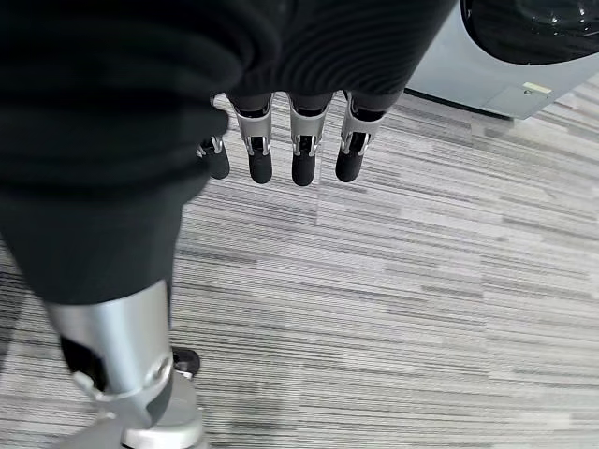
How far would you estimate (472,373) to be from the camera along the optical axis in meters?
0.670

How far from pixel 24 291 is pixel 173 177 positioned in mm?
665

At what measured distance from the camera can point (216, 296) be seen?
60.5cm

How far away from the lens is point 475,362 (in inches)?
26.74

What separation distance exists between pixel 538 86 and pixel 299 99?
0.969m

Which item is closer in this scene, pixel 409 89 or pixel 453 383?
pixel 453 383

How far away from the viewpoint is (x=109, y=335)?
0.064 metres

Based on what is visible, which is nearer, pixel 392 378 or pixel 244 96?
pixel 244 96

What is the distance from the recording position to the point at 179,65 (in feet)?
0.190

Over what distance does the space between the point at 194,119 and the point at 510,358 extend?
0.905 metres

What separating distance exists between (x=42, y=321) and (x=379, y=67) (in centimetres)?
67.9

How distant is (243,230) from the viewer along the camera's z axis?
65.2 centimetres

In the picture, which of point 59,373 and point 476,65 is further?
point 476,65

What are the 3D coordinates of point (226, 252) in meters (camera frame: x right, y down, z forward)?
(-0.123, 0.029, 0.632)

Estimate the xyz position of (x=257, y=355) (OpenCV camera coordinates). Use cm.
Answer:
(-5.1, 23.5, 58.9)

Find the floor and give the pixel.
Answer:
(422, 280)

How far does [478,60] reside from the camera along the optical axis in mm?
721

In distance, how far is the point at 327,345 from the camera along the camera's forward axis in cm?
62.1
